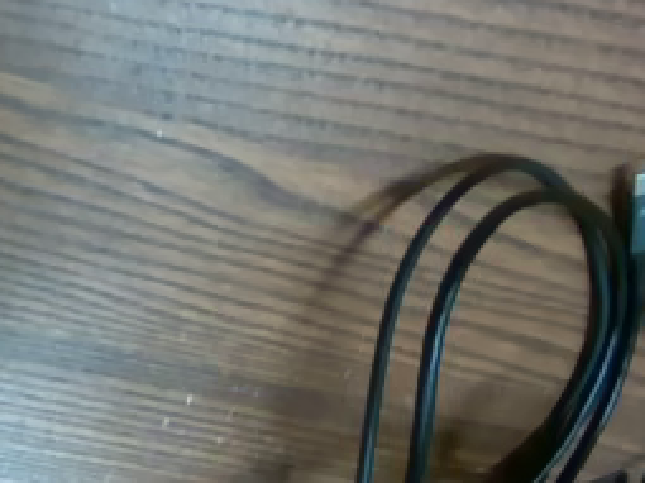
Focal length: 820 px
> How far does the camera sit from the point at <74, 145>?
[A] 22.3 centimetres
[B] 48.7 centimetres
A
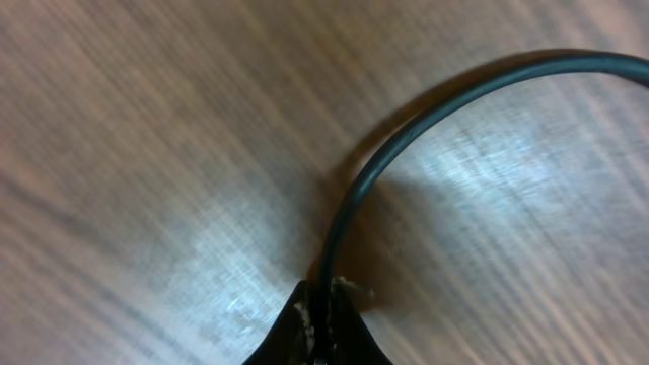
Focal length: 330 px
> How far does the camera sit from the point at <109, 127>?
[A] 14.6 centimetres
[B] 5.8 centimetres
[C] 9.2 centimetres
C
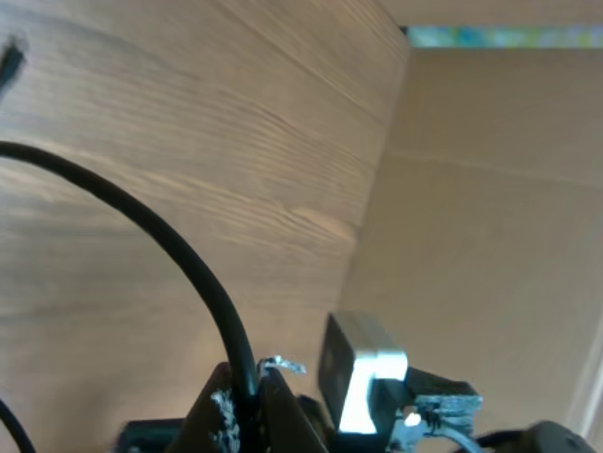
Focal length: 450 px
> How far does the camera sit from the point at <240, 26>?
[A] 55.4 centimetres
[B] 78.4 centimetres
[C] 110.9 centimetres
A
